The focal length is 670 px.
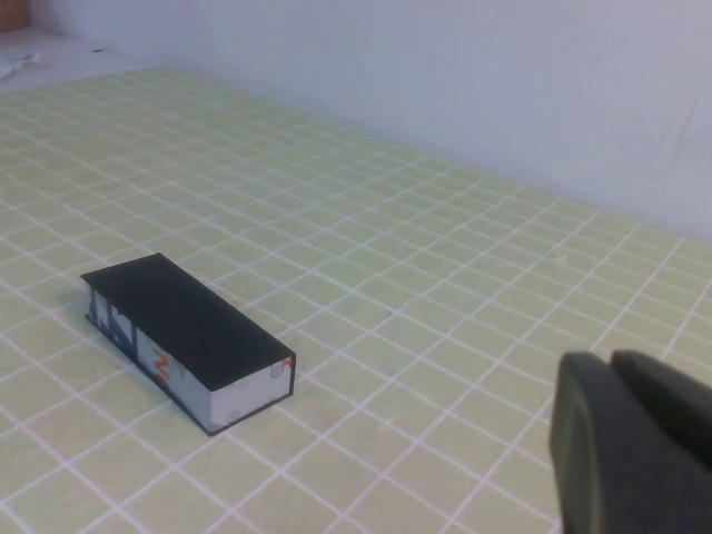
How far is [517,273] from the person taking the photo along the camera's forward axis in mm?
663

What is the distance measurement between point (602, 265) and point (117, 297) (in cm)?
47.6

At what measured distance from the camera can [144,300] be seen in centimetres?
48.1

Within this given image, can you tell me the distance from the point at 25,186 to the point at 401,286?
40.5cm

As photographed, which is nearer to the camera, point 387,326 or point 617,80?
point 387,326

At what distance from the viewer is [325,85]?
956 millimetres

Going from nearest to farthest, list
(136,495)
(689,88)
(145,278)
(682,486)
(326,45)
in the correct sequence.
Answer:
(682,486)
(136,495)
(145,278)
(689,88)
(326,45)

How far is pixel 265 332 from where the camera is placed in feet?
1.508

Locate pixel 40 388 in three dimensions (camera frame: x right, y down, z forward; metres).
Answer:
(-0.210, 0.072, 0.456)

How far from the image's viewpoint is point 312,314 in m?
0.560

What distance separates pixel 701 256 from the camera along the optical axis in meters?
0.741

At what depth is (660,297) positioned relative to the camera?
25.70 inches

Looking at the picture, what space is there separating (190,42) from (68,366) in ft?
2.393

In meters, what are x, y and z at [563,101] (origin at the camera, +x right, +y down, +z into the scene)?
(0.242, -0.208, 0.786)

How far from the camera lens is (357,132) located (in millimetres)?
972

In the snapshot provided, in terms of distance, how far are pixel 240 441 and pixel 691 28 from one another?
60.1cm

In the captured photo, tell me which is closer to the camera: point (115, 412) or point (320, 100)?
point (115, 412)

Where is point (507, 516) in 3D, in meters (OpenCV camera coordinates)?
(0.093, 0.142, 0.409)

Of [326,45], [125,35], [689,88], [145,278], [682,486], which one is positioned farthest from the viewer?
[125,35]

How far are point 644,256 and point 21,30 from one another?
1134 millimetres

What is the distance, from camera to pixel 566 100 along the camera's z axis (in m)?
0.783

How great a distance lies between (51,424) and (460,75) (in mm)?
626

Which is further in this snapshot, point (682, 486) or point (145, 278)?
point (145, 278)
